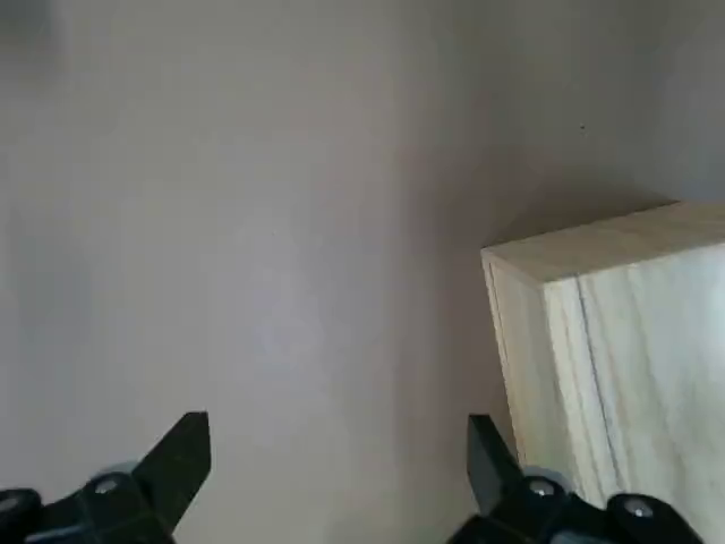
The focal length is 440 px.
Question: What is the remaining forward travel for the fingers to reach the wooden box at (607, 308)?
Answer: Approximately 200 mm.

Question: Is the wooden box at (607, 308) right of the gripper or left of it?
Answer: Right.

